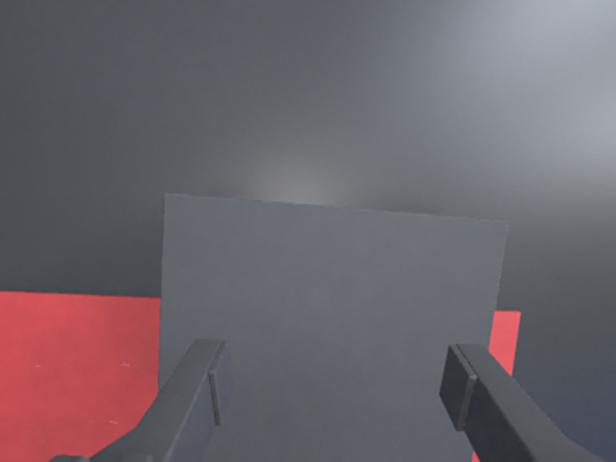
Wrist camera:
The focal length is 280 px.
Give me the range from the camera to the box at (327,322).
5.1 inches
How far are the spot at pixel (372,281) and the box at (327,322) from each other?
1.1 inches
Is the spot at pixel (276,211) out past 2 inches from the camera?
yes
What's the z-distance of the spot at pixel (244,136) from the camera?
6.7 inches
I'd like to know which is nearer the camera: the spot at pixel (372,281) or the spot at pixel (587,44).
the spot at pixel (372,281)
From where this photo was taken, how far away is the spot at pixel (593,170)?
7.3 inches
depth from camera for the spot at pixel (107,26)
6.3 inches
